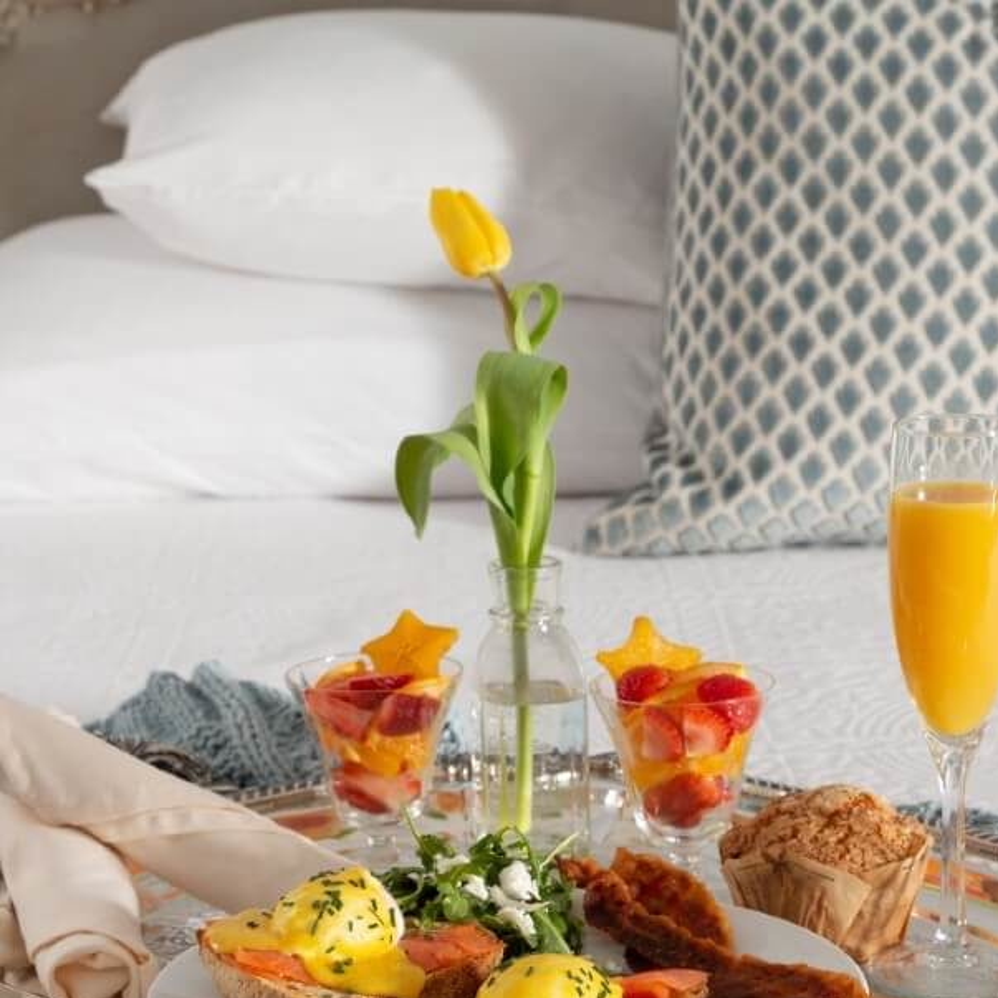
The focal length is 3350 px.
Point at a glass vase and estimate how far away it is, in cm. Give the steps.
Position in the image: (533, 714)
Endpoints: (523, 571), (540, 849)
Apparent size = sqrt((540 - 523)**2 + (849 - 571)**2) = 279 px
Actual size ~ 11.7 cm
Distance from the camera = focal length * actual size / apparent size = 3350 * 11.7 / 279 = 140.5 cm
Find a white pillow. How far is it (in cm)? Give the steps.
Position in the image: (394, 136)
Endpoints: (96, 171), (667, 146)
Apparent size = sqrt((667 - 96)**2 + (171 - 146)**2) = 572 px
Actual size ~ 41.3 cm
Distance from the camera = focal length * actual size / apparent size = 3350 * 41.3 / 572 = 241.9 cm
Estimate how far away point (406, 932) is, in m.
1.227
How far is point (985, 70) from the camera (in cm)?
215.1
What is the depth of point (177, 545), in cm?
222.1
